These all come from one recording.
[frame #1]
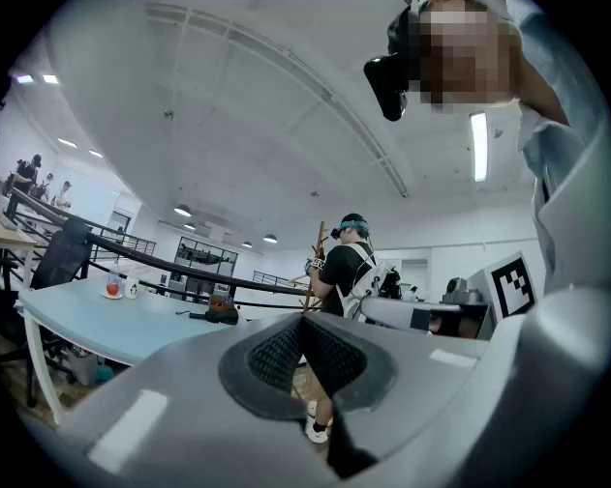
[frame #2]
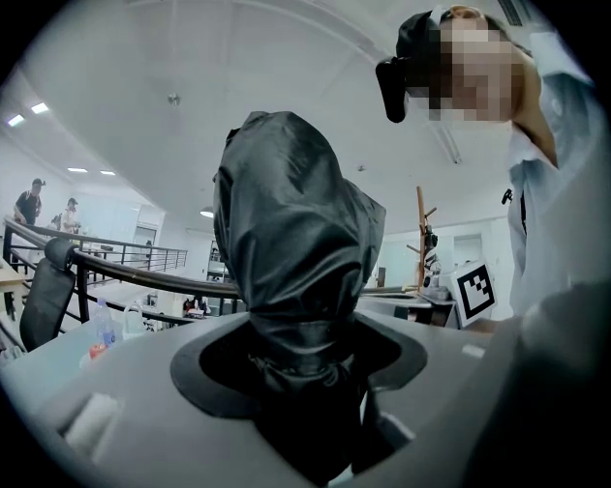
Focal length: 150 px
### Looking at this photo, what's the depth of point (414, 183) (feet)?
10.6 feet.

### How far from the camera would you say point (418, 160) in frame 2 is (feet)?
8.4 feet.

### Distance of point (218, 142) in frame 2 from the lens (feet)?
8.4 feet.

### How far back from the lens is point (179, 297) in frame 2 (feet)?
19.4 feet.

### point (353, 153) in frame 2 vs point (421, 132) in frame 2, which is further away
Point (353, 153) in frame 2.

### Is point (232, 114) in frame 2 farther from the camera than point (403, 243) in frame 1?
No.

